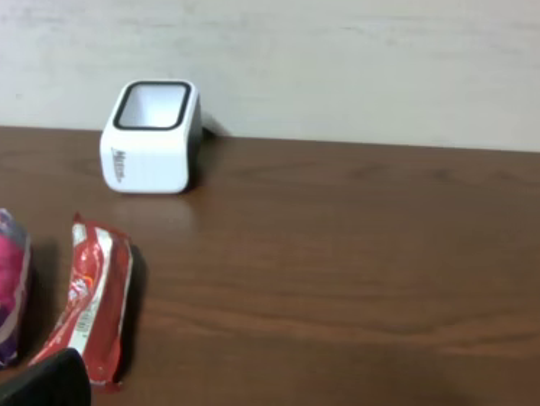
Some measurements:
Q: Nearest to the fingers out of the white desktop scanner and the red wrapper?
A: The red wrapper
